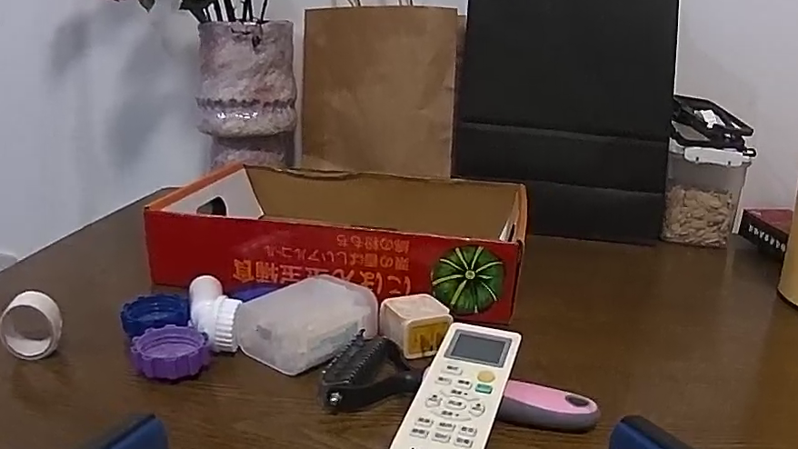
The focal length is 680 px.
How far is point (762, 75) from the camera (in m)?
0.805
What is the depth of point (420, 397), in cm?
37.8
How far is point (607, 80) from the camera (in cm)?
74.2
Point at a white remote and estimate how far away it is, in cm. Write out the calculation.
Location: (455, 407)
Opposite edges: (415, 393), (495, 420)
Span in the image = sqrt((495 - 415)^2 + (420 - 393)^2) = 84 px
Real span ≈ 4.8 cm
Distance = focal length * real span / span in the image = 680 * 4.8 / 84 = 38.9 cm
